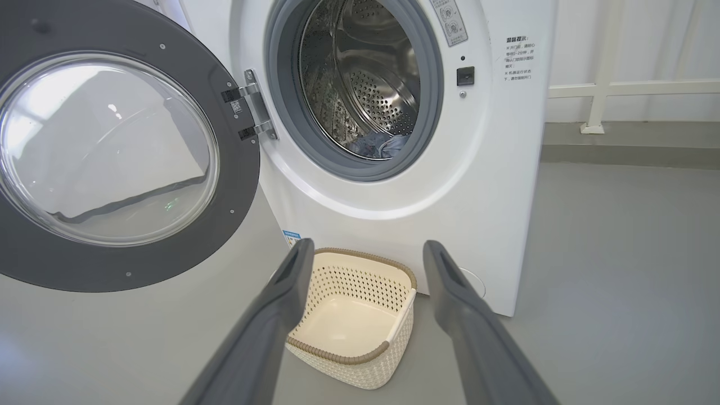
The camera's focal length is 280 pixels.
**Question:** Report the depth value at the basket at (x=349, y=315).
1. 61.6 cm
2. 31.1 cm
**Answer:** 1.

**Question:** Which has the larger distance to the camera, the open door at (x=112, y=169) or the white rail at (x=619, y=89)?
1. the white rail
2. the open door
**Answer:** 1.

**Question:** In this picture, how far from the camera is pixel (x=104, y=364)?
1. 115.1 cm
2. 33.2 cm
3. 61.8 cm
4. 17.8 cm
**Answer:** 3.

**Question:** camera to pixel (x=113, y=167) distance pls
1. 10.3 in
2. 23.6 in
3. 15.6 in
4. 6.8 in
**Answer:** 3.

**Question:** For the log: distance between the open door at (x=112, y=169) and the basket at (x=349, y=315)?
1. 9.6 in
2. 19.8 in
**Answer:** 2.

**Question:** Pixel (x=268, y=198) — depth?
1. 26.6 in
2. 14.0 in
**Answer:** 1.

